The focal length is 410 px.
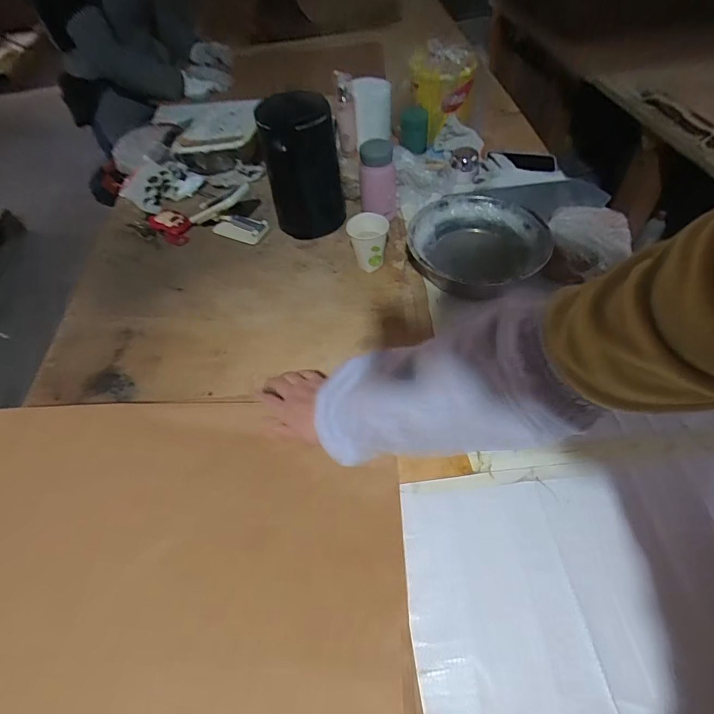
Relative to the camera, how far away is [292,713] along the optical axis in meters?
0.355

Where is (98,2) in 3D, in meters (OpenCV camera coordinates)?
(-0.714, -0.980, 1.144)

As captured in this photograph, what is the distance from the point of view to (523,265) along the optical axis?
2.244 feet

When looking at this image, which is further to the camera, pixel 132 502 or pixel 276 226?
pixel 276 226

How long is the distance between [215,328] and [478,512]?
494 mm

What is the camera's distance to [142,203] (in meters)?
0.910

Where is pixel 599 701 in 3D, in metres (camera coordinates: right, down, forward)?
(0.229, 0.326, 0.391)

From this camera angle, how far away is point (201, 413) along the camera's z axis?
55.6 centimetres

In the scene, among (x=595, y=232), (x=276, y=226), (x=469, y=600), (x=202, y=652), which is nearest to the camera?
(x=202, y=652)

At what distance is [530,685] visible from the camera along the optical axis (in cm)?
40.2

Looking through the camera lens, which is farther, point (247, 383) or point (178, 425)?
point (247, 383)

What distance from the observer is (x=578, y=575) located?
456 mm

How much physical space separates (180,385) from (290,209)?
390mm

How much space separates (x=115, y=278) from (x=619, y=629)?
3.028ft

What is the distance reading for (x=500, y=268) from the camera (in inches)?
27.11

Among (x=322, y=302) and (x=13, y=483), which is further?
(x=322, y=302)

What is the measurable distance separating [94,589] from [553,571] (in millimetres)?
507

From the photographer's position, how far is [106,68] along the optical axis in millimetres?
1183

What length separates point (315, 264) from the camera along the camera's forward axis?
79.8 centimetres

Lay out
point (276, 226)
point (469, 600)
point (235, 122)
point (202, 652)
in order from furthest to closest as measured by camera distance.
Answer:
point (235, 122) > point (276, 226) > point (469, 600) > point (202, 652)

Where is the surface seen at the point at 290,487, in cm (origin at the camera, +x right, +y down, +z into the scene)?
(-8.0, 15.6, 49.4)

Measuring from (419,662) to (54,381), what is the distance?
2.181ft

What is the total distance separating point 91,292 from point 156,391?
27.2cm
